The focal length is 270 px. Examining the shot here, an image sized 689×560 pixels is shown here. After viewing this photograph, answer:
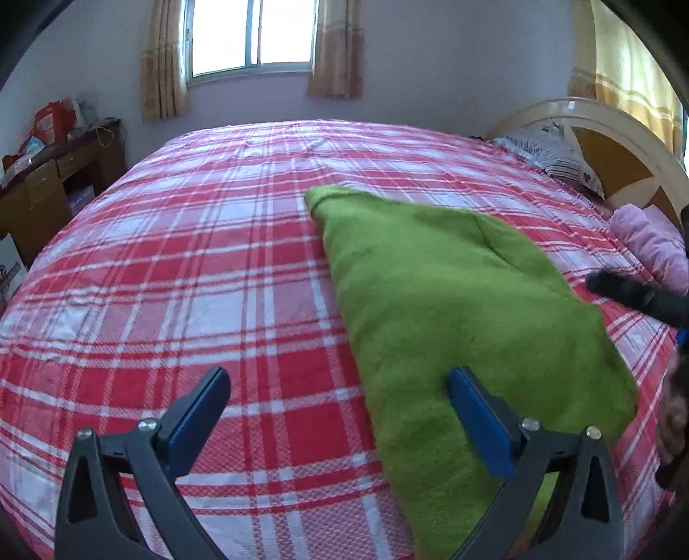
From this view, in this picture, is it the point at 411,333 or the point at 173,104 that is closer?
the point at 411,333

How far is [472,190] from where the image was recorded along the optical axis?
0.426 m

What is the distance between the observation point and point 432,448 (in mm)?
97

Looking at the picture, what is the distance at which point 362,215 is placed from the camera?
21.8 centimetres

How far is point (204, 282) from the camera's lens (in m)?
0.210

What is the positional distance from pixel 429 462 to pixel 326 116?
206.5cm

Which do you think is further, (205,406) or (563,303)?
(563,303)

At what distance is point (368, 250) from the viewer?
0.183m

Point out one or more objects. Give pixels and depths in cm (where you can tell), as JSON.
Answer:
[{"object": "wooden desk", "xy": [52, 181]}, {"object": "curved headboard", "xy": [603, 130]}, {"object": "red plaid bed", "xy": [193, 281], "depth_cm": 21.0}, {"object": "green knitted garment", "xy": [452, 310], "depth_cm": 14.3}, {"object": "striped pillow", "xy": [555, 160]}, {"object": "curtained window", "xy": [254, 34]}]

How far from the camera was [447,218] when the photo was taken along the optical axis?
0.769 ft

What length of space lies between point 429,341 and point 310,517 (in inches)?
4.37

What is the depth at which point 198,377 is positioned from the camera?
0.483ft

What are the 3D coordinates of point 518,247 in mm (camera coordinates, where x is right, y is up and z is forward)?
(176, 45, 208)

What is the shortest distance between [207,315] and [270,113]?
1.940 m

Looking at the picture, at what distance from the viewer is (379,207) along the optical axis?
0.776ft

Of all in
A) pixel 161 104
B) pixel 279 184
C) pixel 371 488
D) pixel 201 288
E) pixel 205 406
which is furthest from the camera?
pixel 161 104

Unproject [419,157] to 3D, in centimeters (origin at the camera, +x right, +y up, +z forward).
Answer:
(20.4, 33.3, 56.3)

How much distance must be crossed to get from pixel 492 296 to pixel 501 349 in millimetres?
45
